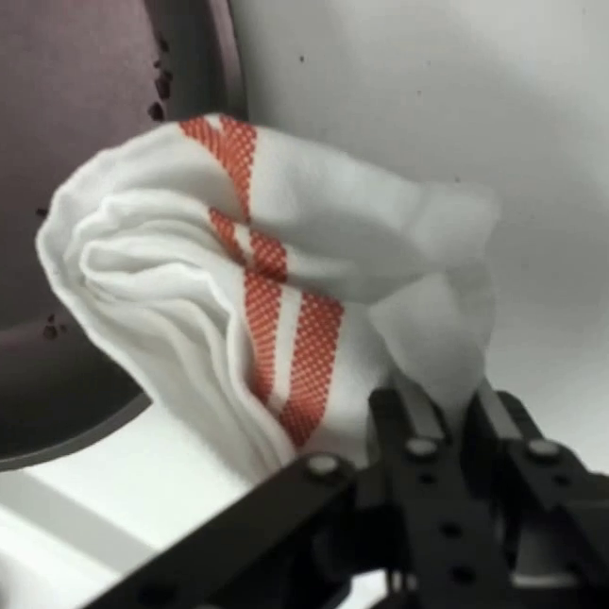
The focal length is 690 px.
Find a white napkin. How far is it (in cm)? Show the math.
Pixel: (269, 275)
Edges: (218, 455), (306, 142)
Size in pixels = √((306 - 218)² + (455 - 142)²) = 325 px
Physical size ≈ 7.6 cm
Depth = focal length × physical size / size in pixels = 690 × 7.6 / 325 = 16.1 cm
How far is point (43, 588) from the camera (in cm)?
43.6
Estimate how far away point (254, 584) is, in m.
0.098
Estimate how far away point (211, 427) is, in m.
0.163
